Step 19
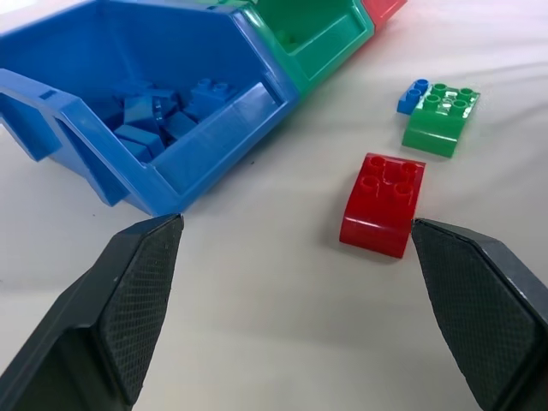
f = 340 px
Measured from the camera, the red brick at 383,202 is 17 cm away.
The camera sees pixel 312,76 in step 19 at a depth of 23 cm.
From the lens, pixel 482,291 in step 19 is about 7 cm away.
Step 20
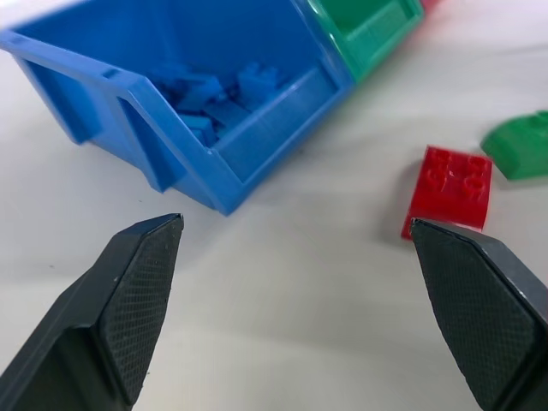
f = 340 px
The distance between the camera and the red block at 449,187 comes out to 16 cm.
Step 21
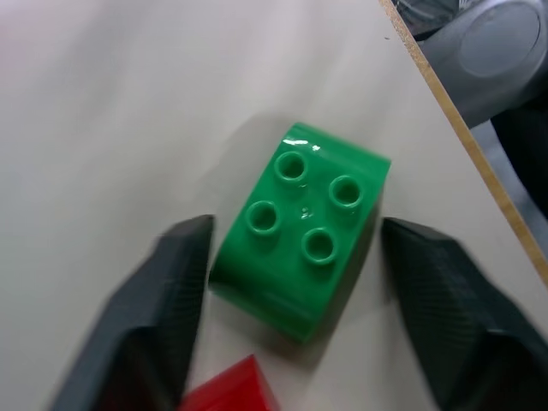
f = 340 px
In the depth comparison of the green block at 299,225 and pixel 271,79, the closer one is the green block at 299,225.
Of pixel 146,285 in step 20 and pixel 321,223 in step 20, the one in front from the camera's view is pixel 146,285 in step 20.
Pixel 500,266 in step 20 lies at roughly 7 cm from the camera.
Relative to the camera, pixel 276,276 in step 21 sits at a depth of 8 cm.
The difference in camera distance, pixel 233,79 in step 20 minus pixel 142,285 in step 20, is 18 cm.
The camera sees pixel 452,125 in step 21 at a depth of 11 cm.
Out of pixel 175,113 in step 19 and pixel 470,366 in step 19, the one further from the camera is pixel 175,113 in step 19.
